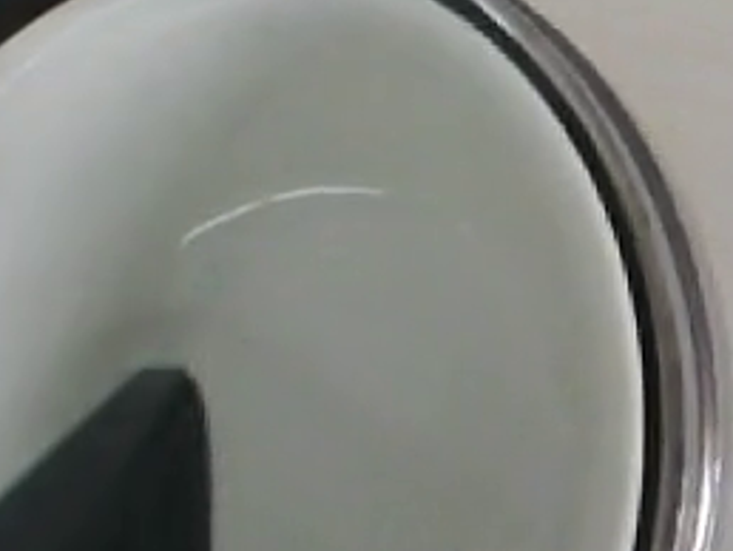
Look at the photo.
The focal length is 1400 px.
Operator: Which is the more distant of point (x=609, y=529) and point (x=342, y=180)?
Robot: point (x=342, y=180)
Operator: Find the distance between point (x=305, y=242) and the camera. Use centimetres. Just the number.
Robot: 22.5
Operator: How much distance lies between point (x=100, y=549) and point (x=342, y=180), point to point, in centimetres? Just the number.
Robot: 12.6
